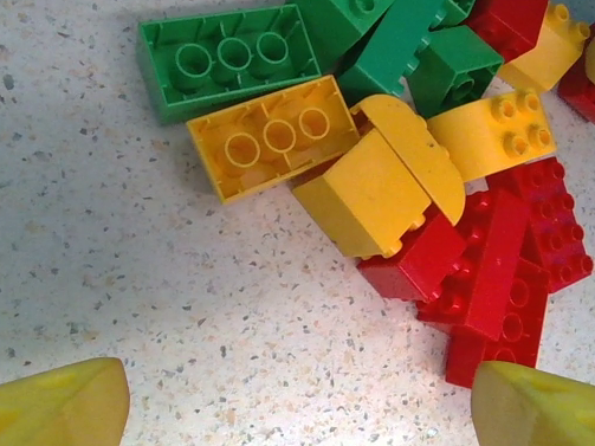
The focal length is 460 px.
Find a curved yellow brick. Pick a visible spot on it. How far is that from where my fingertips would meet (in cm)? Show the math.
Where the fingertips would meet: pixel (298, 385), depth ≈ 9.3 cm
Curved yellow brick: pixel (403, 128), depth ≈ 18.4 cm
Ahead = object depth − fingertip depth = 18.4 − 9.3 = 9.1 cm
Right of the fingertips ≈ 4.3 cm
Down from the fingertips ≈ -6.9 cm
Straight-line distance = √(ahead² + right² + down²) = √(9.1² + 4.3² + (-6.9)²) = 12.2 cm
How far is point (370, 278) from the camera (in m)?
0.20
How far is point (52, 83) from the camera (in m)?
0.17
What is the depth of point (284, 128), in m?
0.18
